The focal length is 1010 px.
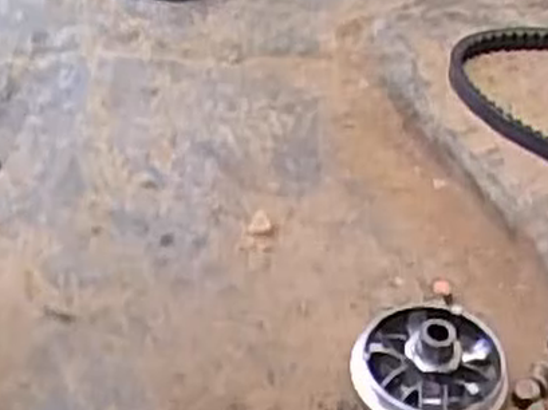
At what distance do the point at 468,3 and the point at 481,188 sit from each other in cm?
26.5

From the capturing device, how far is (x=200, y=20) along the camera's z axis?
40.52 inches

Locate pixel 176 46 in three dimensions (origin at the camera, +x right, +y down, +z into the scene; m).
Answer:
(-0.095, -0.156, 0.996)

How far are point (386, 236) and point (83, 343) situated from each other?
24.6 cm

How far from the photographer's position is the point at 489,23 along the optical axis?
94.8 cm

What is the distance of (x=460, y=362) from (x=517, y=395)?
0.05 metres

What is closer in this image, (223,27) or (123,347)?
(123,347)

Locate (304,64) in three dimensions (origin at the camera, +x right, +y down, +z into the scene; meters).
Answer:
(0.029, -0.134, 0.965)

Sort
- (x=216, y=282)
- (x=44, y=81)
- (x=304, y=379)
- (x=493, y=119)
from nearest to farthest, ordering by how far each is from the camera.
(x=304, y=379)
(x=216, y=282)
(x=493, y=119)
(x=44, y=81)

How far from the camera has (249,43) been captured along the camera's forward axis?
991 mm

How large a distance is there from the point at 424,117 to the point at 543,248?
0.578 feet

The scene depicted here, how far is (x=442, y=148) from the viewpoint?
850mm

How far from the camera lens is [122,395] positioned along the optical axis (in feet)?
2.23

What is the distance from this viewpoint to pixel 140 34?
39.66 inches

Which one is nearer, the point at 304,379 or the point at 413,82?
the point at 304,379

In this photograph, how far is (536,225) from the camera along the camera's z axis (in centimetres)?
76.7

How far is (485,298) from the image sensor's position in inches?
29.40

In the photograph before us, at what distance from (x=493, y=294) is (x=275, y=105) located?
0.934 ft

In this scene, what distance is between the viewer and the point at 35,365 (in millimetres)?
700

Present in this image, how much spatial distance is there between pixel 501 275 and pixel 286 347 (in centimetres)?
17.6

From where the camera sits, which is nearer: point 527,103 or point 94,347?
point 94,347

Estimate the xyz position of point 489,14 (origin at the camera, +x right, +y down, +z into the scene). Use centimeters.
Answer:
(21.0, -18.6, 96.6)

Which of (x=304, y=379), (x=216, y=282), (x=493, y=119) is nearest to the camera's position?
(x=304, y=379)
